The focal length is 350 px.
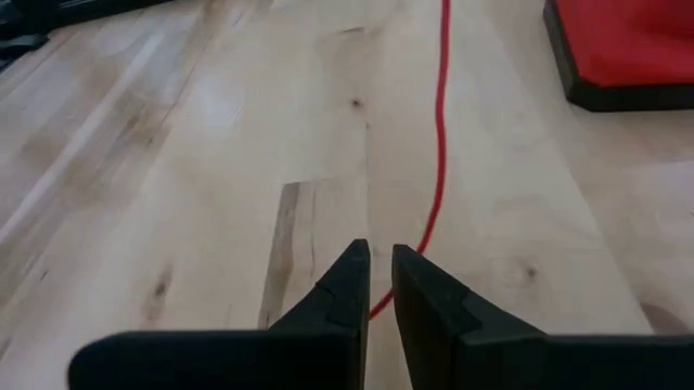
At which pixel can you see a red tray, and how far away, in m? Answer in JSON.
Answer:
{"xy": [629, 49], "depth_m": 0.149}

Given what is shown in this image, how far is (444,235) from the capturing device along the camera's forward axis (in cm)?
14.3

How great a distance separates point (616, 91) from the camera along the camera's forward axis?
0.519 ft

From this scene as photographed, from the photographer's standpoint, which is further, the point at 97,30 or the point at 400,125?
the point at 97,30

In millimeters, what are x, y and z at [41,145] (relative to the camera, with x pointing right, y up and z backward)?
(-232, 39, -263)

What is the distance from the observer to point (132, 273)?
0.542ft

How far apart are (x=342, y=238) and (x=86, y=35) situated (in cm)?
44.6

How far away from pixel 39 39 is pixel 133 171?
0.369 m

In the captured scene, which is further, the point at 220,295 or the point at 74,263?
the point at 74,263

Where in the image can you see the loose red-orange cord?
(439, 130)

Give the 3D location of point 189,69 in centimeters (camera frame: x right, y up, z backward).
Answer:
(-13.3, 10.6, -29.0)

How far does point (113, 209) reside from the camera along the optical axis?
0.197 m

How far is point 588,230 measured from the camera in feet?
0.430

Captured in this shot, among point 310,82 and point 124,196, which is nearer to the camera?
point 124,196

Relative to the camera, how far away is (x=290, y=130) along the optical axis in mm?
209

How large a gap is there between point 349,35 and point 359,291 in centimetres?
24.2

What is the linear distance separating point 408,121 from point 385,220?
2.58 inches

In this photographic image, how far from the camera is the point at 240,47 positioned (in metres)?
0.296

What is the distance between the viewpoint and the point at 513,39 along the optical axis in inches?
8.64
